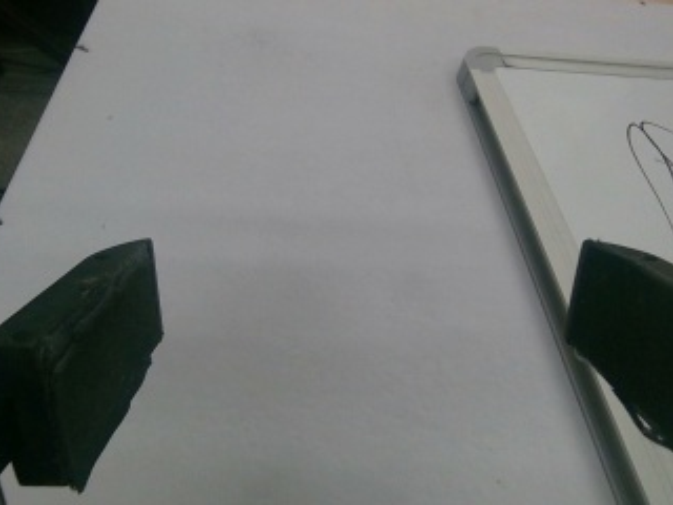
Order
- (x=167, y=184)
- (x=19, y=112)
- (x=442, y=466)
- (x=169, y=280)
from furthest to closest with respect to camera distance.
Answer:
(x=19, y=112), (x=167, y=184), (x=169, y=280), (x=442, y=466)

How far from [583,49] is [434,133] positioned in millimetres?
165

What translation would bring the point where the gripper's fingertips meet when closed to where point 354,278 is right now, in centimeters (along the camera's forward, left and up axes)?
(7.2, -0.2, -0.8)

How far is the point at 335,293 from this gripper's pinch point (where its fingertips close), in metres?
0.068

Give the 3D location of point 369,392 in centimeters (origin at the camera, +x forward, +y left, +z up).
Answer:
(15.7, -1.1, -4.8)

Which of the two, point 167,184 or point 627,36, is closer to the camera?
point 167,184

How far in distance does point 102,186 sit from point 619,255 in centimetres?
18.9

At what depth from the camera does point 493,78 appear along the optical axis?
264 mm

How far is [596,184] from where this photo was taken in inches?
9.15

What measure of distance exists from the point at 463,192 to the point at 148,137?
0.154 m

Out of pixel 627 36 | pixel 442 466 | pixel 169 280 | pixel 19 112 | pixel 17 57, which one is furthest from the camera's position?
pixel 17 57

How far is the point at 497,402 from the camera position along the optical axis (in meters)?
0.161

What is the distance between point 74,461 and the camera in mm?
63

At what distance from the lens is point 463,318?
18.0 cm

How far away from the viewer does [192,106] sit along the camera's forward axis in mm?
232

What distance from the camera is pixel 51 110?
0.707 feet

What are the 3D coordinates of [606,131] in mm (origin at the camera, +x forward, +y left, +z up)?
(259, -150, 67)

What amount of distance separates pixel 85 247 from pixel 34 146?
67 mm

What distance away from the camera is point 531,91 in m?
0.270

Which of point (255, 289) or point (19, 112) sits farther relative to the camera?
point (19, 112)

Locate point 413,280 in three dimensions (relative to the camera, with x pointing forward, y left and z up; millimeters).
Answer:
(187, -31, -12)

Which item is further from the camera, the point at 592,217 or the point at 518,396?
the point at 592,217

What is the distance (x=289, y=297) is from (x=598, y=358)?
0.355 ft

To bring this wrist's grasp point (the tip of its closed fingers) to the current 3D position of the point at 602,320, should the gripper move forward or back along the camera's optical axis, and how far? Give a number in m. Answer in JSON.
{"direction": "back", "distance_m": 0.022}

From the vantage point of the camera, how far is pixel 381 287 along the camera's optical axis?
183mm

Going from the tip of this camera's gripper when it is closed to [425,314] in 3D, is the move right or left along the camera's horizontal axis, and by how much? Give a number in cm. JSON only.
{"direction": "right", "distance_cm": 3.0}

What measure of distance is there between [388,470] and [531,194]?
0.139 meters
